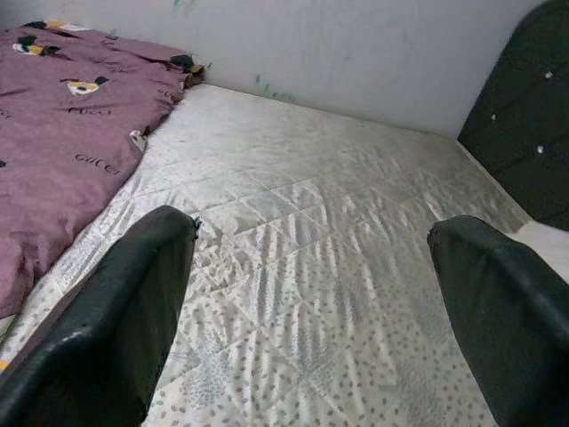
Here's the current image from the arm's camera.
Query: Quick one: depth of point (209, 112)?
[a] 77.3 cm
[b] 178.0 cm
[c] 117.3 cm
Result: c
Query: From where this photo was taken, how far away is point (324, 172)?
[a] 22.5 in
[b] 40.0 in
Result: b
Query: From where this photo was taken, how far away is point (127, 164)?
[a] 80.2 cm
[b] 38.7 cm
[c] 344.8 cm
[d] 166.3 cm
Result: a
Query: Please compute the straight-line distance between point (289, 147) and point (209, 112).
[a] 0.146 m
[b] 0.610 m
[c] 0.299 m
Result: c
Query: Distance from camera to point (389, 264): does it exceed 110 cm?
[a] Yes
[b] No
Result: b
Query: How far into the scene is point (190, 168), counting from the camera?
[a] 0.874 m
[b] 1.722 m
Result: a
